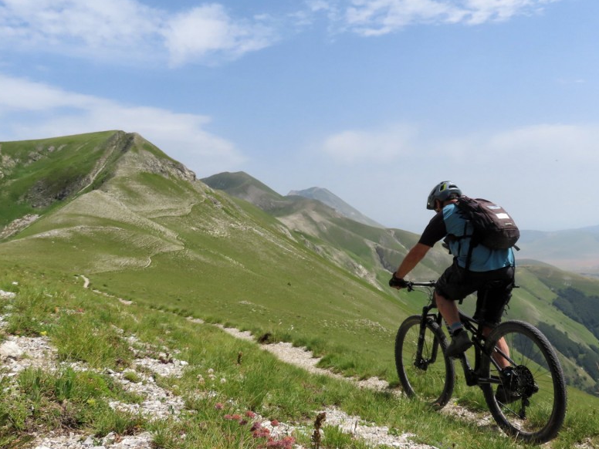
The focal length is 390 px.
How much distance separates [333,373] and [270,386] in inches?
243

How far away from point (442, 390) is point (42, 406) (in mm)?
7228

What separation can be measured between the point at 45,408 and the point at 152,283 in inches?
1445

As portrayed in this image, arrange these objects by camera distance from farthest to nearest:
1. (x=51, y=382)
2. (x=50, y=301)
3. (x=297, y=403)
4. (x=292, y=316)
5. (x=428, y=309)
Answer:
(x=292, y=316) → (x=50, y=301) → (x=428, y=309) → (x=297, y=403) → (x=51, y=382)

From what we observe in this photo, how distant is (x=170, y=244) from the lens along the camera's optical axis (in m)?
56.1

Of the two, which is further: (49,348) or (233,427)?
(49,348)

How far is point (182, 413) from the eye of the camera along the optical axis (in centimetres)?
525

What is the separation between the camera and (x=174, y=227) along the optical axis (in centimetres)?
6763

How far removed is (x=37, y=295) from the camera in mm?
10473

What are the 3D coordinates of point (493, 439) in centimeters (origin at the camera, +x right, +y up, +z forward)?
(281, -312, 553)

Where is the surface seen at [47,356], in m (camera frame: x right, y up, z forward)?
(-4.11, -2.17, 6.60)

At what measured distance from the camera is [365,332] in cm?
3555

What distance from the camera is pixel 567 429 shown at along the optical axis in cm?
665

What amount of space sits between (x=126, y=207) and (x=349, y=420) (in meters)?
72.2

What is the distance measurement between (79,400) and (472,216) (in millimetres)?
6296

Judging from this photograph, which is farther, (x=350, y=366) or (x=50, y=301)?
(x=350, y=366)

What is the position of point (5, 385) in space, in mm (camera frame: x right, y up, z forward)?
(-3406, -1883, 4710)

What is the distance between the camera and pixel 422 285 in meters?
8.61

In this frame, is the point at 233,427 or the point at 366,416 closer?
the point at 233,427

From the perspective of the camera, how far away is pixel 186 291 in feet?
126

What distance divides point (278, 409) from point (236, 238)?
228 ft

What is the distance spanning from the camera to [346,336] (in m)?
31.4

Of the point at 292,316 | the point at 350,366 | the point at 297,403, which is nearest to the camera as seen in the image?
the point at 297,403
